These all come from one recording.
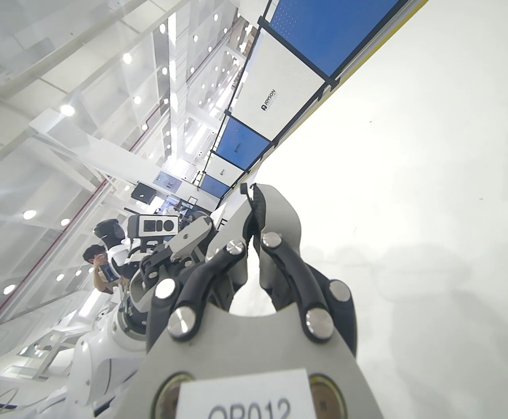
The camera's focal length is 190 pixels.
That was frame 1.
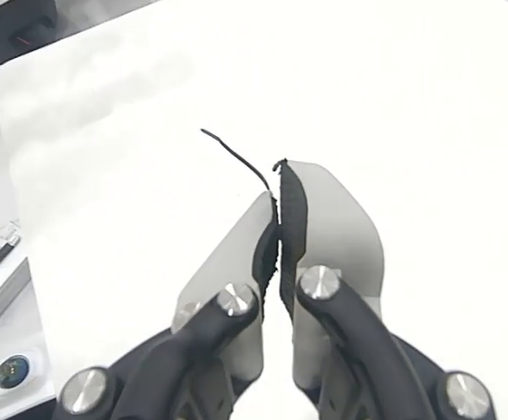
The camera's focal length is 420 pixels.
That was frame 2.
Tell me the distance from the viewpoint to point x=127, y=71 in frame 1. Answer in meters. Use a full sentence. In camera coordinates, point x=127, y=71 in frame 1 has a depth of 4.89 meters.
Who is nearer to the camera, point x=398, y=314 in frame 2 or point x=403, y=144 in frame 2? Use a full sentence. Measured from the camera, the closer of point x=398, y=314 in frame 2 and point x=403, y=144 in frame 2 is point x=398, y=314 in frame 2.
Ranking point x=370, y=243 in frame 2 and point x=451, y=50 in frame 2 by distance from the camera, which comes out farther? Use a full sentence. Comparing point x=451, y=50 in frame 2 and point x=370, y=243 in frame 2, the more distant object is point x=451, y=50 in frame 2.
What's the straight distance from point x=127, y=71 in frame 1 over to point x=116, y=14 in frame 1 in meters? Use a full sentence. The vector from point x=127, y=71 in frame 1 to point x=116, y=14 in frame 1 has a length of 1.14 meters.
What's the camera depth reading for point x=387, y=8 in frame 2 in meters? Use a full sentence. The estimated depth of point x=387, y=8 in frame 2 from the camera is 0.45 meters.
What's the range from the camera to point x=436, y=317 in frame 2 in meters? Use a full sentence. The distance between the lens and point x=436, y=317 in frame 2 is 0.28 meters.
